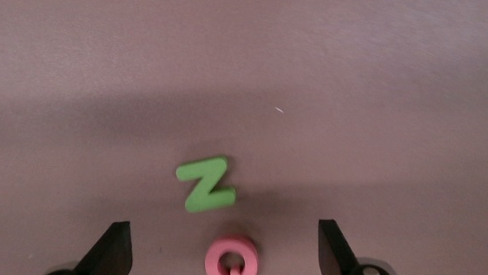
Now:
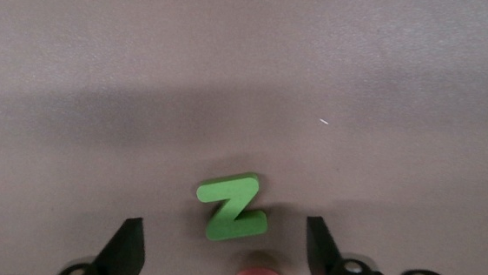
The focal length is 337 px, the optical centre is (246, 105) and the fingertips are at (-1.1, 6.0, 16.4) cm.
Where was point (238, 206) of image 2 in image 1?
[210, 183]
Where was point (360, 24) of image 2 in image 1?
[306, 28]
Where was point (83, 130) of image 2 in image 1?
[81, 124]
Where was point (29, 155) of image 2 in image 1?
[36, 147]
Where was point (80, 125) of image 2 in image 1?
[78, 121]
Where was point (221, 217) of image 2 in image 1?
[197, 192]
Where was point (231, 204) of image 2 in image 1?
[204, 182]
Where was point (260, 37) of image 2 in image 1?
[223, 42]
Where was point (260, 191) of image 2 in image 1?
[228, 170]
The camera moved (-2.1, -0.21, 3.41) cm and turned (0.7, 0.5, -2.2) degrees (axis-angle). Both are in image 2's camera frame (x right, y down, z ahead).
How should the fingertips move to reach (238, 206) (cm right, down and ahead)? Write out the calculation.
Same point in image 1: (210, 183)
Lens distortion: small
Corrected for the turn = (210, 183) rotated by (-0.7, -0.5, 2.2) degrees = (204, 186)
Disparity in x = 204 - 238 = -34 px
Pixels from centre = 204 - 246 = -42 px
Depth = (focal length × move right - pixels from centre × move ahead) / disparity = (337 × (-2.1) - (-42) × 3.41) / (-34) = (-707.7 - (-143.22)) / (-34) = -564.48 / (-34) = 16.6 cm
Right of the camera = (x - centre x) × depth / focal length = (238 - 246) × 16.6 / 337 = -0.4 cm
Down from the camera = (y - centre y) × depth / focal length = (206 - 105) × 16.6 / 337 = 5.0 cm
From the fingertips = (right, down, depth) - fingertips = (-0.4, 5.0, 16.6) - (-1.1, 6.0, 16.4) = (0.7, -1.0, 0.2) cm
Between the fingers? yes
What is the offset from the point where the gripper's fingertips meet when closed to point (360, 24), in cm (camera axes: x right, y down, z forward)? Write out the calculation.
Same point in image 1: (306, 28)
Lens distortion: small
Corrected for the turn = (306, 28) rotated by (-0.7, -0.5, 2.2) degrees = (306, 35)
Disparity in x = 306 - 360 = -54 px
Pixels from centre = 306 - 246 = 60 px
Depth = (focal length × move right - pixels from centre × move ahead) / disparity = (337 × (-2.1) - 60 × 3.41) / (-54) = (-707.7 - 204.6) / (-54) = -912.3 / (-54) = 16.9 cm
Right of the camera = (x - centre x) × depth / focal length = (360 - 246) × 16.9 / 337 = 5.7 cm
Down from the camera = (y - centre y) × depth / focal length = (24 - 105) × 16.9 / 337 = -4.1 cm
From the fingertips = (right, down, depth) - fingertips = (5.7, -4.1, 16.9) - (-1.1, 6.0, 16.4) = (6.8, -10.1, 0.5) cm
Between the fingers? no
